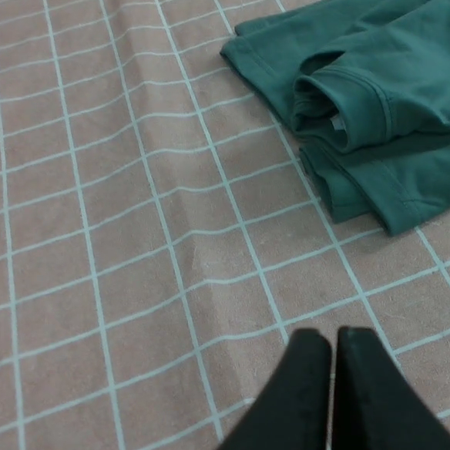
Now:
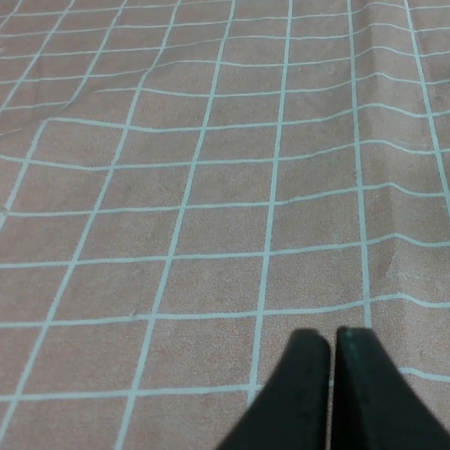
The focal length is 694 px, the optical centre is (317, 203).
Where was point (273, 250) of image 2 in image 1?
[98, 271]
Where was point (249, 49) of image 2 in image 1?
[23, 79]
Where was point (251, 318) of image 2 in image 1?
[96, 334]
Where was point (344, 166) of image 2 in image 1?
[138, 180]
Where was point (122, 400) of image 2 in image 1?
[14, 430]
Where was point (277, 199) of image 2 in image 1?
[90, 225]
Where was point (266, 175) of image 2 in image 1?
[75, 204]
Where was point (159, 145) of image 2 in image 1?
out of view
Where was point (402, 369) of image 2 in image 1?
[218, 338]
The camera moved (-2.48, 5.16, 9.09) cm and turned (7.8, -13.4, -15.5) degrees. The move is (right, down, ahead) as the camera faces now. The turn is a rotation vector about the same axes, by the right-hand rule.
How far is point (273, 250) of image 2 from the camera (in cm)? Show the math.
Match in image 1: (98, 271)
Lens distortion: small
Without the rotation = (98, 271) rotated by (-7.8, 13.4, 15.5) degrees = (241, 324)
Disparity in y = 324 - 250 = 74 px
Pixels from centre = 324 - 203 = 121 px
Depth = (focal length × move down - pixels from centre × move ahead) / disparity = (694 × 5.16 - 121 × 9.09) / 74 = (3581.04 - 1099.89) / 74 = 2481.15 / 74 = 33.5 cm
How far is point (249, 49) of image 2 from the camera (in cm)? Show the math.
Match in image 1: (23, 79)
Lens distortion: small
Without the rotation = (23, 79) rotated by (-7.8, 13.4, 15.5) degrees = (230, 132)
Disparity in y = 132 - 49 = 83 px
Pixels from centre = 132 - 203 = -71 px
Depth = (focal length × move down - pixels from centre × move ahead) / disparity = (694 × 5.16 - (-71) × 9.09) / 83 = (3581.04 - (-645.39)) / 83 = 4226.43 / 83 = 50.9 cm
